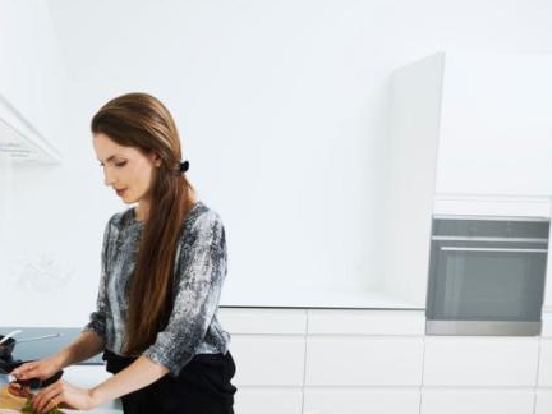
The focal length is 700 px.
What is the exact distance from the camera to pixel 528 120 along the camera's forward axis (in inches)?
142

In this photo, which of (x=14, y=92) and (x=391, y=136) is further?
(x=391, y=136)

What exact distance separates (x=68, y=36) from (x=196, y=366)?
7.58 feet

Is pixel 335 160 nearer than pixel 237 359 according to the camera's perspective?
No

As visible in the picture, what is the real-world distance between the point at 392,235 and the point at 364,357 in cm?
74

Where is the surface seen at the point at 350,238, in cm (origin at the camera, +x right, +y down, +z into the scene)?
(39, 17, 391)

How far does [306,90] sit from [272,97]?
18 cm

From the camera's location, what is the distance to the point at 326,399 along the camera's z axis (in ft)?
11.1

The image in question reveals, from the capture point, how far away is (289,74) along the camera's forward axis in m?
3.81

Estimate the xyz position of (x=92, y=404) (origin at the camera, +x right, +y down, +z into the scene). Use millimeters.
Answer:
(-404, 439, 1494)

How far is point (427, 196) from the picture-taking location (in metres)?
3.55

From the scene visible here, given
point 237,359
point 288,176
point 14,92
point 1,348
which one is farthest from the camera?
point 288,176

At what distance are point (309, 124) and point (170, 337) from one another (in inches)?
94.9

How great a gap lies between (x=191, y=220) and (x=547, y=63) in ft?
8.13

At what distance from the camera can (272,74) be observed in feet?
12.4

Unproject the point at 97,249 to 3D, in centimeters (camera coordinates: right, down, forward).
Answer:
(-92, 22, 355)

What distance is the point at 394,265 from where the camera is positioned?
12.5ft

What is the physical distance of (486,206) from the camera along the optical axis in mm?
3577

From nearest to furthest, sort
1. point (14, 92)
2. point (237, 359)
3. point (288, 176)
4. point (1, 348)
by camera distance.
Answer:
point (14, 92) → point (1, 348) → point (237, 359) → point (288, 176)

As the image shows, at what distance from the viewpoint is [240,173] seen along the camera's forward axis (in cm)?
376

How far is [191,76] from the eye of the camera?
12.0ft

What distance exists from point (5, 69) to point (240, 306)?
7.50 feet

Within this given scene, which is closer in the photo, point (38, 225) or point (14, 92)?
point (14, 92)
